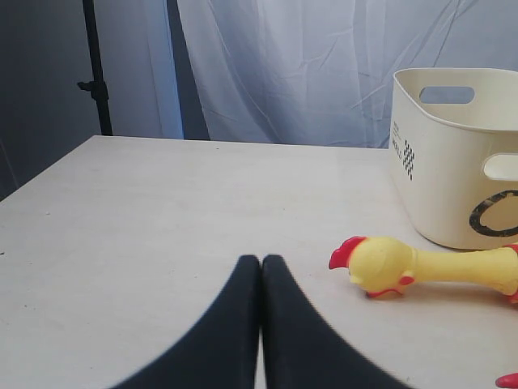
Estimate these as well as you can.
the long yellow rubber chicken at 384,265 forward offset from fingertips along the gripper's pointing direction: 200 millimeters.
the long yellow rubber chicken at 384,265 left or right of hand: Right.
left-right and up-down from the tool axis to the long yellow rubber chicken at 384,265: Right: 108 millimeters, then down: 124 millimeters.
